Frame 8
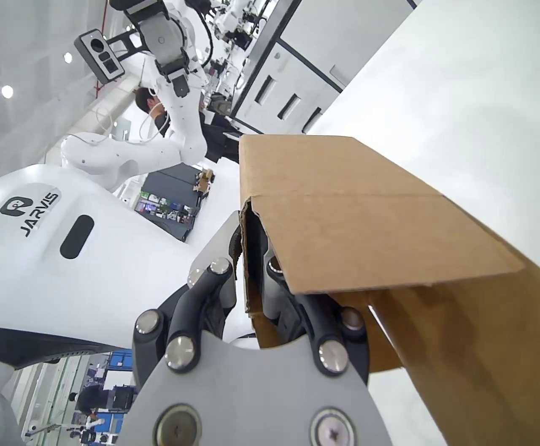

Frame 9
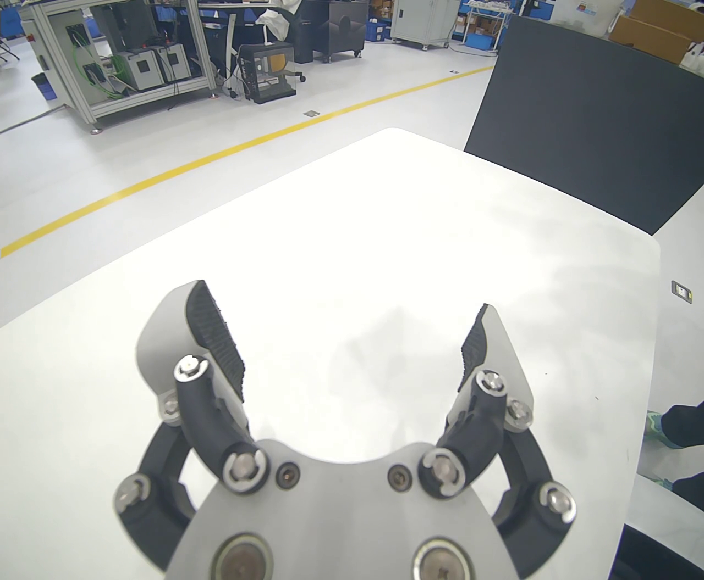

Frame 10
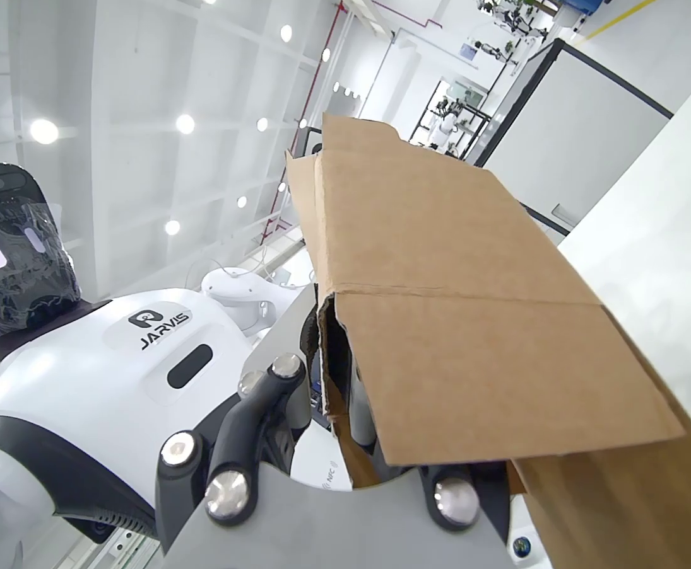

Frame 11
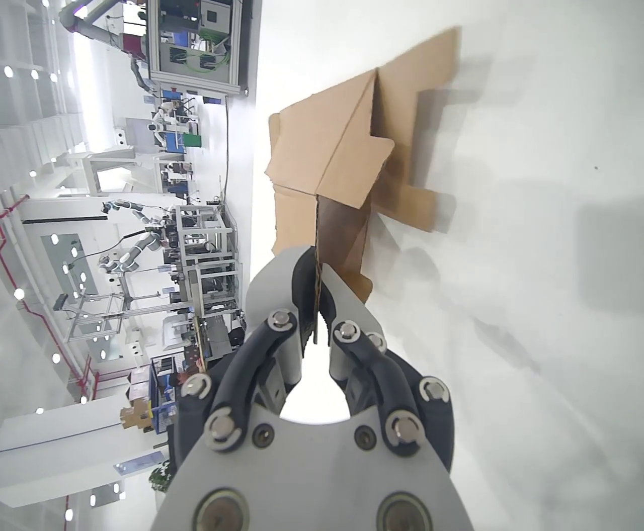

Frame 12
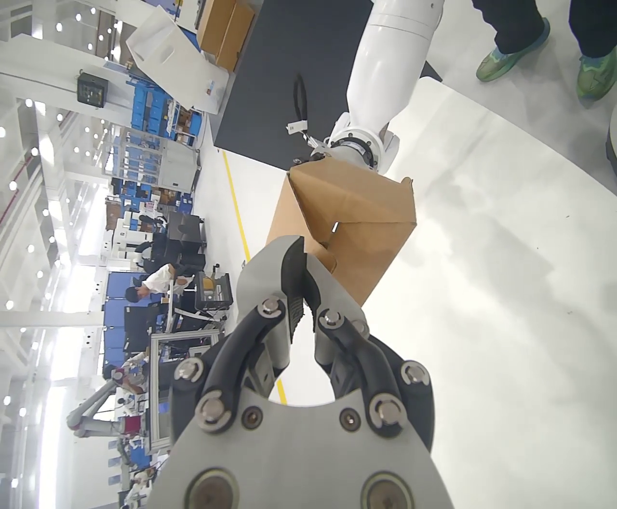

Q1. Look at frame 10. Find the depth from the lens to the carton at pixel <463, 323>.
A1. around 0.083 m

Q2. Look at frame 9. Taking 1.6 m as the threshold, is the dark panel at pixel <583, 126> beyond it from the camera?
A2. nope

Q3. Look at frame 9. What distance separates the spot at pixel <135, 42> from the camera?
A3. around 2.164 m

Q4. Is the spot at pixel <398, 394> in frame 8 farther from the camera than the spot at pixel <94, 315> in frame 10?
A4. nope

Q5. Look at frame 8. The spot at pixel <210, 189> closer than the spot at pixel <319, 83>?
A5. nope

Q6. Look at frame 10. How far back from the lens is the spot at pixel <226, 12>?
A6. around 3.933 m

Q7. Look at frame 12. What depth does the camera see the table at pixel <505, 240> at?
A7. around 0.346 m

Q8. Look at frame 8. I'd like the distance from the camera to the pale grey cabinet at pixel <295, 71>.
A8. around 0.790 m

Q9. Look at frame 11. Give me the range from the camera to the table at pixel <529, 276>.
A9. around 0.095 m

